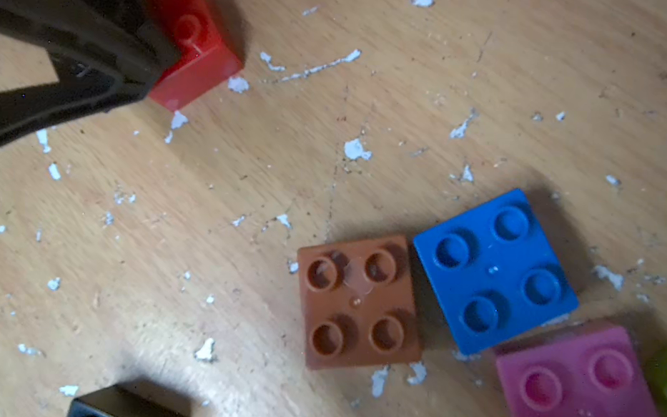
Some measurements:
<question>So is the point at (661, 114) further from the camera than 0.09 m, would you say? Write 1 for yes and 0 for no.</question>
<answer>1</answer>
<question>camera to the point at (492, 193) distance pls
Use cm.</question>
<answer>I'd estimate 14.8 cm.</answer>
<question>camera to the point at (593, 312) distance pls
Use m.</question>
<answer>It's about 0.139 m away.</answer>
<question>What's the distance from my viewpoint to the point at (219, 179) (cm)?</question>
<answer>The point at (219, 179) sits about 16.7 cm away.</answer>
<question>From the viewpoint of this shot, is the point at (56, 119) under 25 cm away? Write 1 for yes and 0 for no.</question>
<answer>1</answer>
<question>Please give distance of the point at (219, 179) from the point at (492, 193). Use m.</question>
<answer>0.090 m</answer>
